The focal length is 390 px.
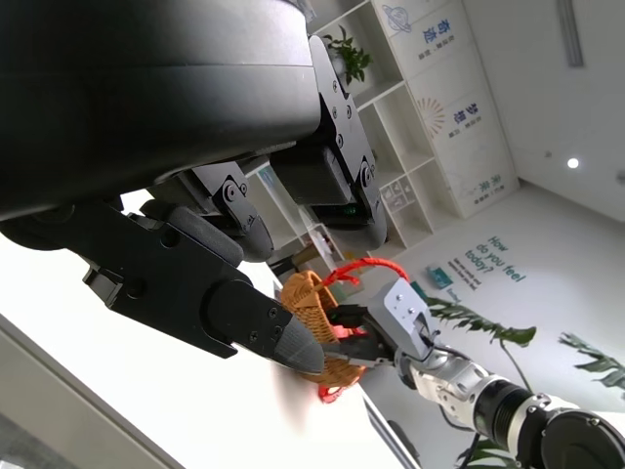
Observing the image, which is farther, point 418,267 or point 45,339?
point 418,267

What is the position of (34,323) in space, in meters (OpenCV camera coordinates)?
(-0.153, 0.048, 0.207)

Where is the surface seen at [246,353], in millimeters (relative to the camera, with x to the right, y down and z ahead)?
(-83, 138, 450)

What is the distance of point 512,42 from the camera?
3023 millimetres

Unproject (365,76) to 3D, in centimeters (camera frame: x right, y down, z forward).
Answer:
(46.4, -152.9, 373.5)

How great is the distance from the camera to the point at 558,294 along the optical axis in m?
2.986

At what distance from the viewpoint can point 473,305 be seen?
3.295 metres

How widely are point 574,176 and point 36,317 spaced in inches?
154.34

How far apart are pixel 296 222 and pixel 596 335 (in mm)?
2592

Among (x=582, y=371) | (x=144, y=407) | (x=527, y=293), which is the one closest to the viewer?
(x=144, y=407)

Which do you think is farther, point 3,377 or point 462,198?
point 462,198

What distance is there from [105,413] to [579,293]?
3.425m

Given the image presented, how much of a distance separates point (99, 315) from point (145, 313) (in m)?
0.201

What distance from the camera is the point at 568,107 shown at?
2892 millimetres

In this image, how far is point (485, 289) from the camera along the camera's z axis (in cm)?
335.2

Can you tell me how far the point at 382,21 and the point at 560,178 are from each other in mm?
2116

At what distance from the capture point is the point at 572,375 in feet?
8.266

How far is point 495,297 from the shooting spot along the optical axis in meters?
3.242

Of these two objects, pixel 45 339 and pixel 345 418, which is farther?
pixel 345 418

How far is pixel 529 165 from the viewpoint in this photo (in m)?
3.798

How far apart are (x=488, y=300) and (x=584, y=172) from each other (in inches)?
51.58

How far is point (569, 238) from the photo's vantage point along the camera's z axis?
10.825 ft

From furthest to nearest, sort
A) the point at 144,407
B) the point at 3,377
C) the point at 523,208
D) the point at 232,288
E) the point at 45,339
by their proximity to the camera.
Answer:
the point at 523,208 > the point at 144,407 > the point at 45,339 > the point at 3,377 > the point at 232,288
